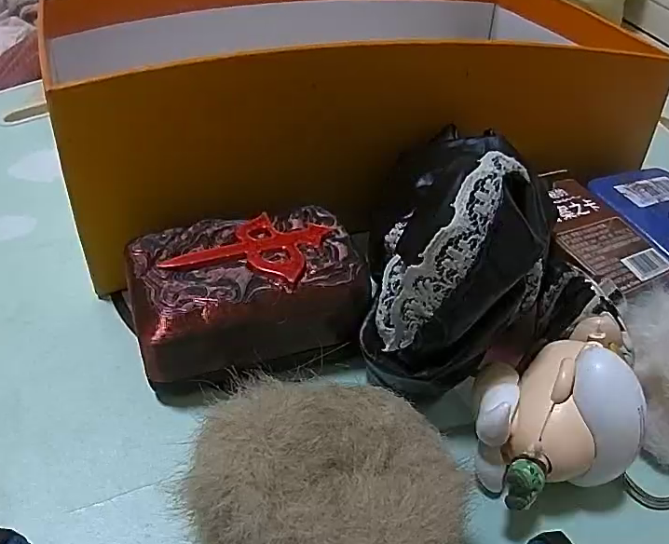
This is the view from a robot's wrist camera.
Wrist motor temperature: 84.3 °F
Give me the depth of the brown card pack seen at (604, 234).
about 18cm

Determine whether the surface at (293, 302) is positioned farther from the camera than the brown fur puff seen at (325, 506). Answer yes or no.
yes

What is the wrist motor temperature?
84.3 °F

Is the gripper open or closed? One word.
Open

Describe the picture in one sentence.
Several small items, including a fluffy puff, a decorated box, black lace-trimmed fabric and a figurine, sit on a pale green surface in front of an open orange box.

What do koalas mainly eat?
Koalas mainly eat eucalyptus leaves.

closer one? the surface at (17, 197) / the red case seen at (249, 279)
the red case seen at (249, 279)

What's the distance to the orange box seen at (360, 122) from the camera position?
about 17cm

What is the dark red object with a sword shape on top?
It is a small decorated box.

